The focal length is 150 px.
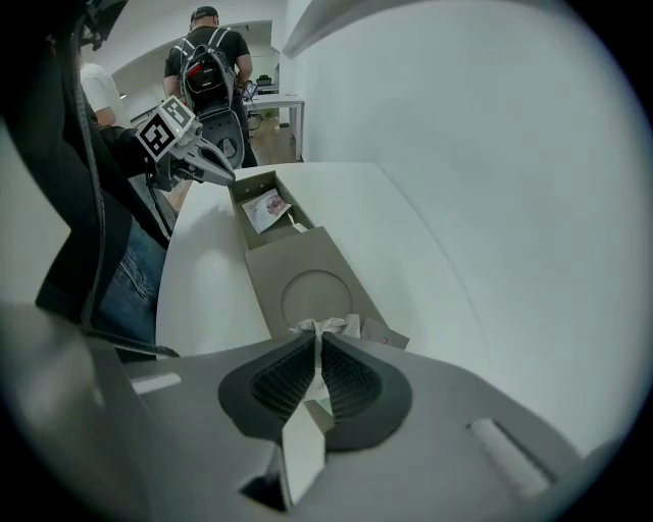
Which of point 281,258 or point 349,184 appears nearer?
point 281,258

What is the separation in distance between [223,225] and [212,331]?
0.209m

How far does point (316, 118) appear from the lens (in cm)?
100.5

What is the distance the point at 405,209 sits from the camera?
0.377 m

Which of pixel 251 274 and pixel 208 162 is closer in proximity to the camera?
pixel 251 274

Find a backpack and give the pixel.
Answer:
(212, 61)

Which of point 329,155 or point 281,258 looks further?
point 329,155

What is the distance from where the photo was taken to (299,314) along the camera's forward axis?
160 mm

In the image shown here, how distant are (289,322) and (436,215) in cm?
39.3

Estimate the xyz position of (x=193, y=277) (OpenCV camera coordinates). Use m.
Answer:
(-0.235, 0.038, 0.229)

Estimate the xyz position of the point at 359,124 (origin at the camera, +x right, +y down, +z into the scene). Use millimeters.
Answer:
(151, -556, 523)

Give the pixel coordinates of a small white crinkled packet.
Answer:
(321, 328)

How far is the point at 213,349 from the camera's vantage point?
0.181 m

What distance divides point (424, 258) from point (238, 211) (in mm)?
420

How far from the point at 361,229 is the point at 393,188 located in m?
0.222

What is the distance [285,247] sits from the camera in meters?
0.199

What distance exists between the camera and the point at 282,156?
74.50 inches

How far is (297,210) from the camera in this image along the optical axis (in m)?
0.274

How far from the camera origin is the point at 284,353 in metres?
0.072
